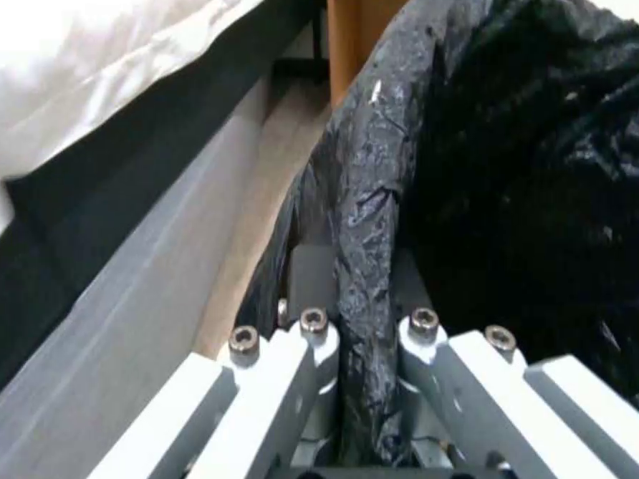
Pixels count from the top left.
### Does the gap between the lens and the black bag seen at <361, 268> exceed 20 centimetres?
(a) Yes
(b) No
(b)

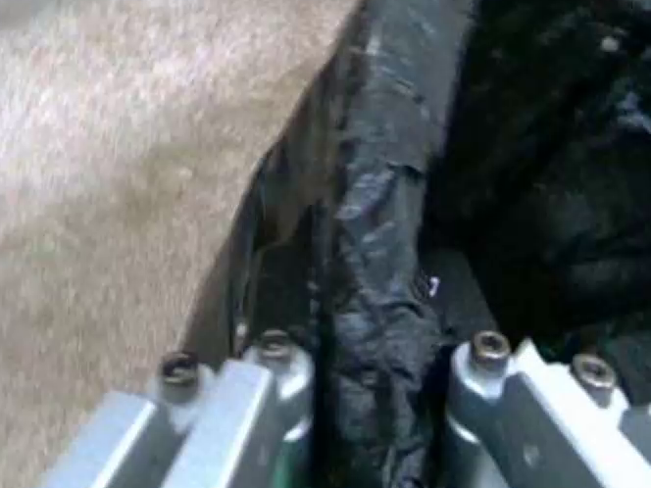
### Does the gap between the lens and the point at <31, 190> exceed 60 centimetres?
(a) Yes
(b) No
(b)

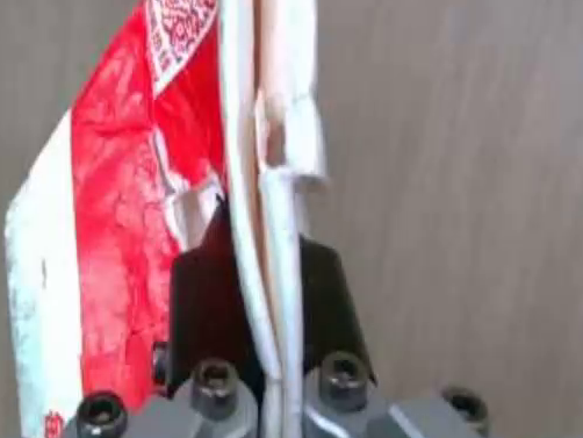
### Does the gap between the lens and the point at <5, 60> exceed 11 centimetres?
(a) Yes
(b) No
(a)

